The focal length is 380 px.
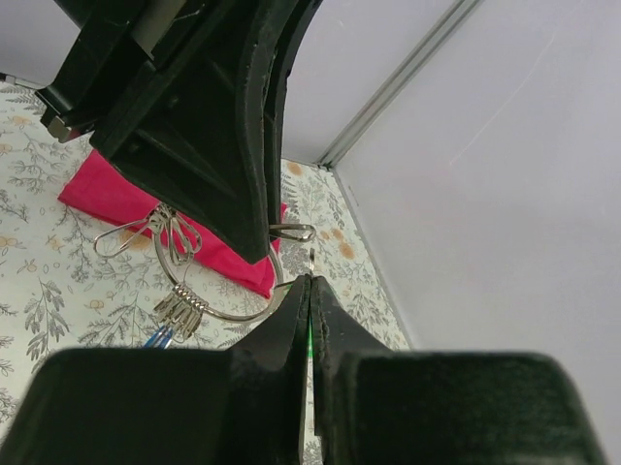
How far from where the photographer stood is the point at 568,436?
0.03 m

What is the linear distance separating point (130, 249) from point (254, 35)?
0.44 metres

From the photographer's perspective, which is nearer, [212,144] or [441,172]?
[212,144]

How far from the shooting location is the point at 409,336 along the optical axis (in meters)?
0.73

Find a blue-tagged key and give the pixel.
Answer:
(160, 337)

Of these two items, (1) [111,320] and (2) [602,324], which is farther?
(2) [602,324]

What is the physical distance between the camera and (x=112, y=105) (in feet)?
0.47

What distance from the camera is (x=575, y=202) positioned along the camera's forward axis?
21.73 inches

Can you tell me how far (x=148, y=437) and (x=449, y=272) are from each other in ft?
2.36

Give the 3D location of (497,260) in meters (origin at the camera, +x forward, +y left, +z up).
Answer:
(0.632, -0.307, -0.039)

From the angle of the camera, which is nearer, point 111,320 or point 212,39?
point 212,39

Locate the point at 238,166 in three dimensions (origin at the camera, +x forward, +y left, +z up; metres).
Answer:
(0.154, 0.031, 0.029)

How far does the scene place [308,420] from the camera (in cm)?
8.8

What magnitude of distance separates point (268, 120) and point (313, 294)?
79 mm

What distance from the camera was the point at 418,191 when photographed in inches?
30.05

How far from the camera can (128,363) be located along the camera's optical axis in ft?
0.11

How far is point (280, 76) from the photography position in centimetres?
15.0

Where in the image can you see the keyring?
(234,318)

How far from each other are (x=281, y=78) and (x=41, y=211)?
424 mm
